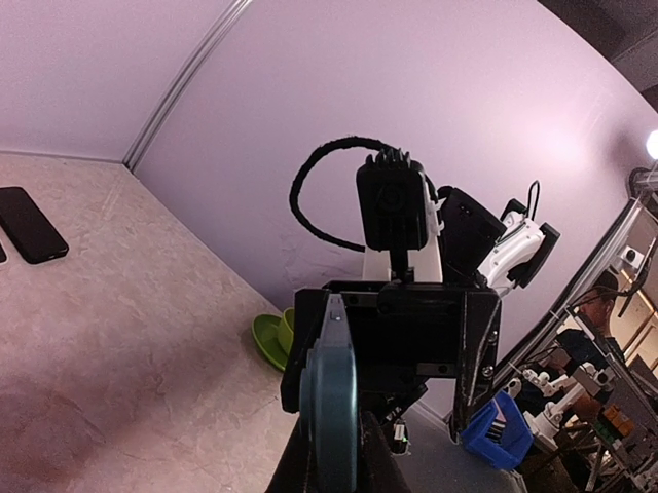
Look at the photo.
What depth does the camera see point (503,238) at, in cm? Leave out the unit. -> 42.9
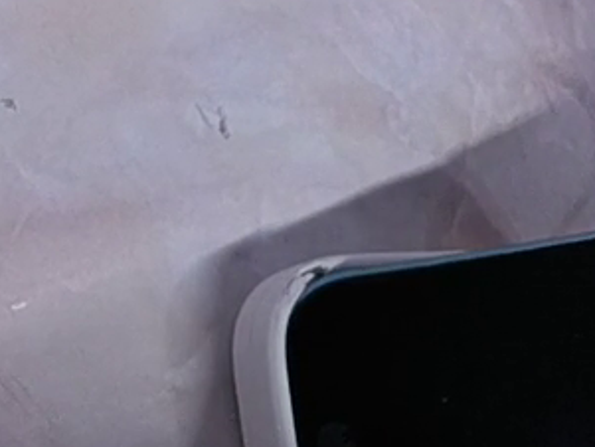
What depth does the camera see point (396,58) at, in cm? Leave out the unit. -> 15.0
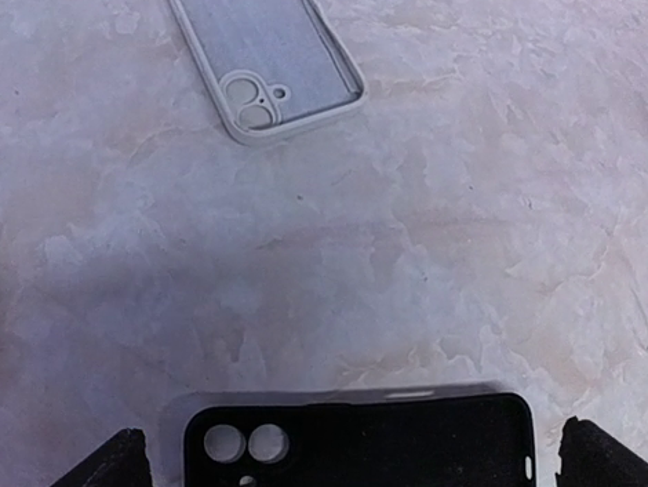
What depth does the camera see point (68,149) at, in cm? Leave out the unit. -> 20.7
